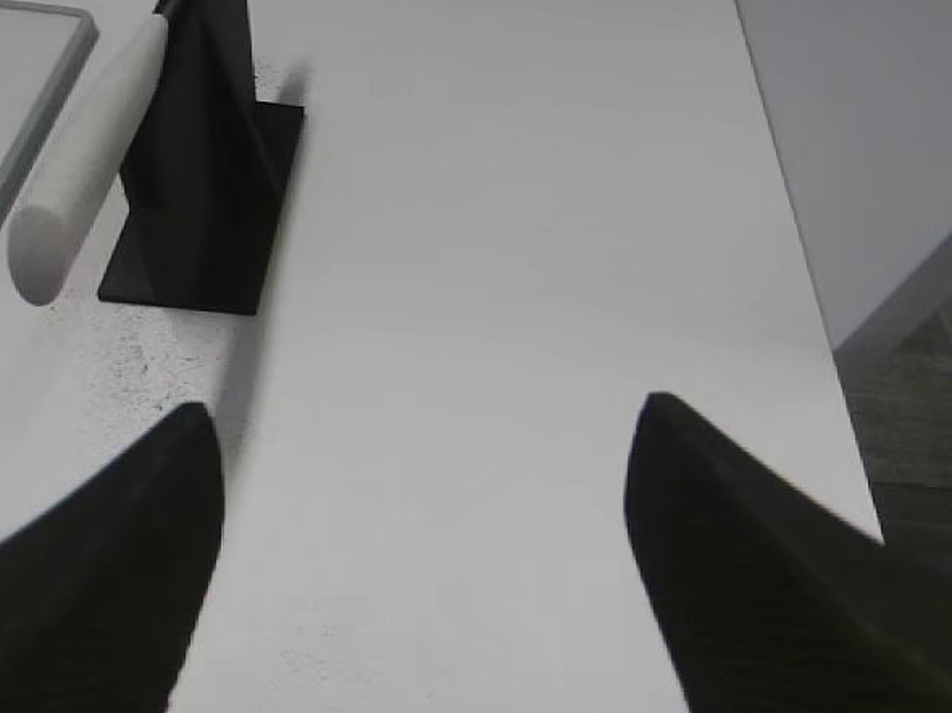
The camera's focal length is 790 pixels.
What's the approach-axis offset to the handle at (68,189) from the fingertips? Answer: 0.140 metres ahead.
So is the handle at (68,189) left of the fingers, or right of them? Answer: Going by the photo, left.
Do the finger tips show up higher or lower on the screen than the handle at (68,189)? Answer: The finger tips are lower in the shot.
